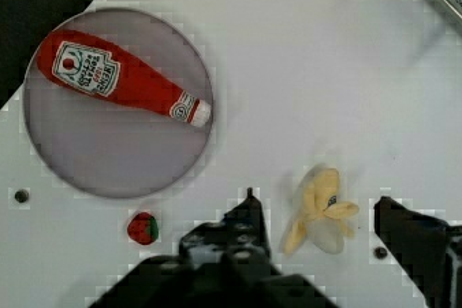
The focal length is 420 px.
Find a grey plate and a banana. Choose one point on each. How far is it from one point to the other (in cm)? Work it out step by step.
Grey plate: pixel (79, 158), depth ≈ 55.9 cm
Banana: pixel (319, 208), depth ≈ 56.0 cm
Gap in the image plane ≈ 32.4 cm
Depth gap = 56.0 − 55.9 = 0.1 cm
Total distance = √(gap in the image plane² + depth gap²) = √(32.4² + 0.1²) = 32.4 cm
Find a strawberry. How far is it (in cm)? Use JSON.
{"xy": [144, 227], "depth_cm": 54.3}
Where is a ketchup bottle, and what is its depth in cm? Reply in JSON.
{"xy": [120, 78], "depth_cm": 49.2}
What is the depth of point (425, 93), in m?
0.574
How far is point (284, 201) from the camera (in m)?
0.564
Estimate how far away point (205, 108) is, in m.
0.539
